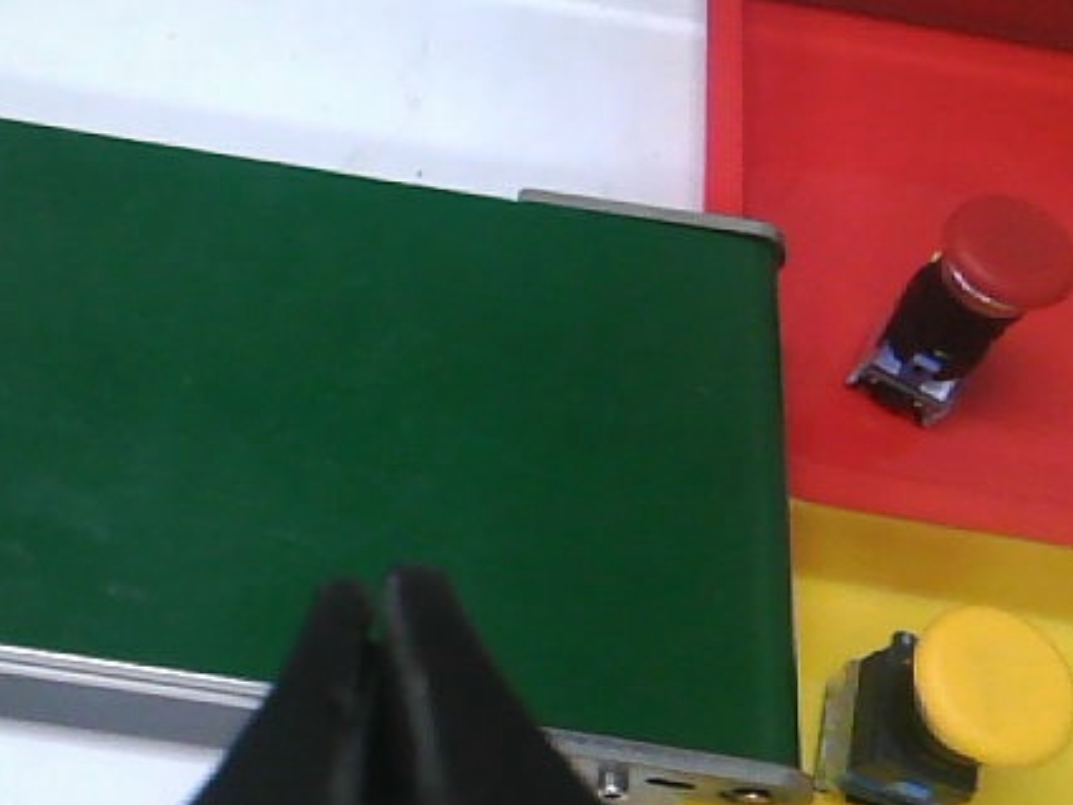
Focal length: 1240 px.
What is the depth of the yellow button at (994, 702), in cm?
28.6
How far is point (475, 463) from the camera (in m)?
0.317
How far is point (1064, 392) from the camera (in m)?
0.427
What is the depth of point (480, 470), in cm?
31.6
